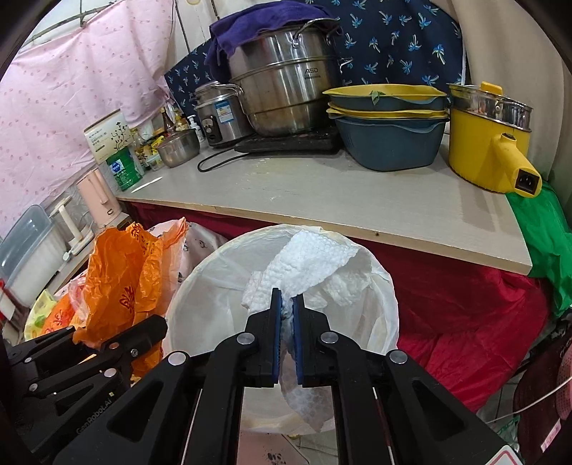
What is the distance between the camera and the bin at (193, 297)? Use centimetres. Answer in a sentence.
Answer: From the lens, the bin at (193, 297) is about 26.9 centimetres away.
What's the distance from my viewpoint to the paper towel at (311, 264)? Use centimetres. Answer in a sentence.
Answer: The camera sees the paper towel at (311, 264) at a depth of 12.9 centimetres.
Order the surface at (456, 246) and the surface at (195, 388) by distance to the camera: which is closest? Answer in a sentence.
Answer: Comparing the surface at (456, 246) with the surface at (195, 388), the nearer to the camera is the surface at (195, 388).
